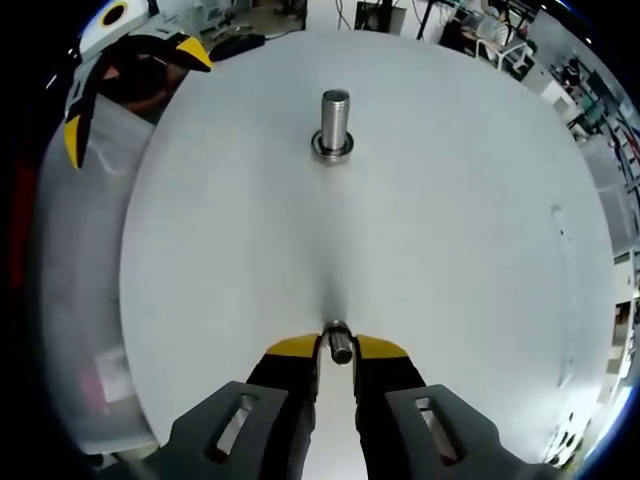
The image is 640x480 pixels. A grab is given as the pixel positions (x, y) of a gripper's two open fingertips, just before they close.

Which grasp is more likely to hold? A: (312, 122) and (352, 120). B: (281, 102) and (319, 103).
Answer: A

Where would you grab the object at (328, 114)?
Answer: [[305, 120], [364, 132]]

